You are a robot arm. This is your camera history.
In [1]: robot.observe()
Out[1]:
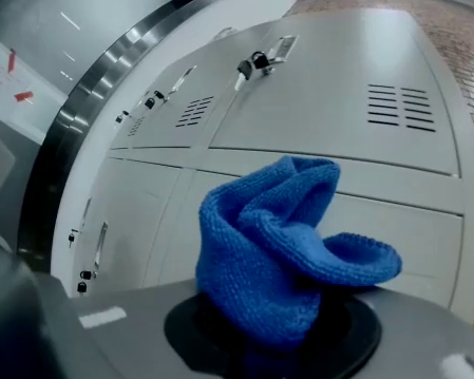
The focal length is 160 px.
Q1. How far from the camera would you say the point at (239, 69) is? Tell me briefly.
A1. Depth: 17.6 centimetres.

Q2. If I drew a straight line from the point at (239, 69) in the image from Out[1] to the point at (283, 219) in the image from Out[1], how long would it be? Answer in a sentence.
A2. My estimate is 19.8 centimetres.

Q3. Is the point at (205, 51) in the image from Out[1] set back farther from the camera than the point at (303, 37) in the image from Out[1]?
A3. Yes.

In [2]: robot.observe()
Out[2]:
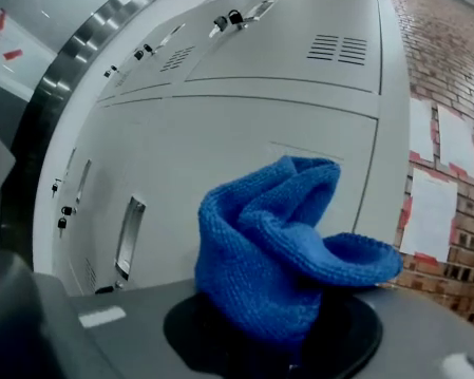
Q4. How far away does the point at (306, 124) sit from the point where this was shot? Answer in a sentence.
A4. It's 12.0 centimetres away.

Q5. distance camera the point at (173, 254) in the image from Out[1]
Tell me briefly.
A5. Close to 17.2 centimetres.

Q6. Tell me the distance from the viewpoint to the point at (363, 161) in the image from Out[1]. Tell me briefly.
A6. Somewhere near 9.7 centimetres.

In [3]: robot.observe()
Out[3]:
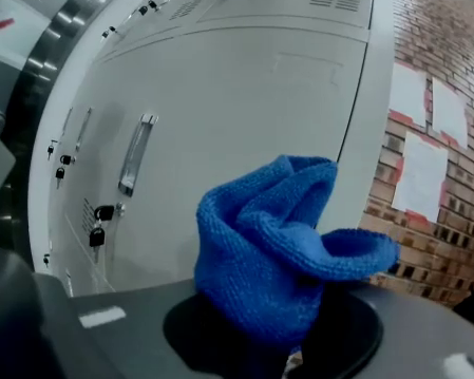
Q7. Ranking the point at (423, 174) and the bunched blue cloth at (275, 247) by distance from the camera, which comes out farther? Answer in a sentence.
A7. I'd go with the point at (423, 174).

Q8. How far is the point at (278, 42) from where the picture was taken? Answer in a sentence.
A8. The depth is 13.2 centimetres.

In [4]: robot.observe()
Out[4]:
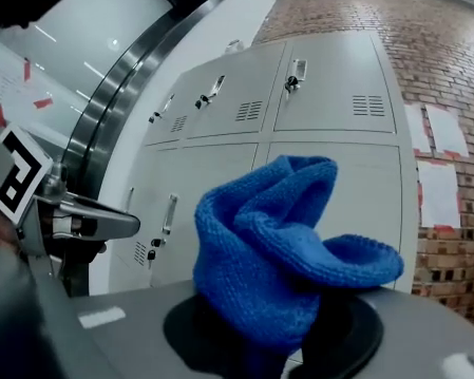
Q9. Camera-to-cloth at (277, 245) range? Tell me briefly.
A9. Roughly 6.3 centimetres.

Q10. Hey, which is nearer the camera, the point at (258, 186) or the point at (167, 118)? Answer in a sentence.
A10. The point at (258, 186) is closest.

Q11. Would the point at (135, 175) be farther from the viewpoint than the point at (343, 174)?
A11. Yes.

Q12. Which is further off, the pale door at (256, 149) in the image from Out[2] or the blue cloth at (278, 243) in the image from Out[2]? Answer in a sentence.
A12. The pale door lies farther out.

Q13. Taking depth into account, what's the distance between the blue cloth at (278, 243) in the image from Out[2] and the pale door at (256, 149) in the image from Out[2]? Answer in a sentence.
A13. I get 9.4 centimetres.

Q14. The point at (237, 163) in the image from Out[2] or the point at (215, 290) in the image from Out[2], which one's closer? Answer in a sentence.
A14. The point at (215, 290) in the image from Out[2] is closer.

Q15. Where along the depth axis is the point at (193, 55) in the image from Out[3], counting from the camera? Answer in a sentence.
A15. The point at (193, 55) in the image from Out[3] sits about 17.9 centimetres away.

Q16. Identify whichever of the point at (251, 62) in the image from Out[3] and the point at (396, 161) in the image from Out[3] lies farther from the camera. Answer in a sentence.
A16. I think the point at (396, 161) in the image from Out[3].

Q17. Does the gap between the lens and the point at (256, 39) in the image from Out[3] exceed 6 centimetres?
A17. Yes.

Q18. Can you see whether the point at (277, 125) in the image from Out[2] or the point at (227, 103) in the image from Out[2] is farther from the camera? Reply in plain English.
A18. The point at (227, 103) in the image from Out[2], I'd say.

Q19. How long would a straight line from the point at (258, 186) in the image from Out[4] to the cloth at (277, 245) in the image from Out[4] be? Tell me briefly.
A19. Looks like 3.1 centimetres.

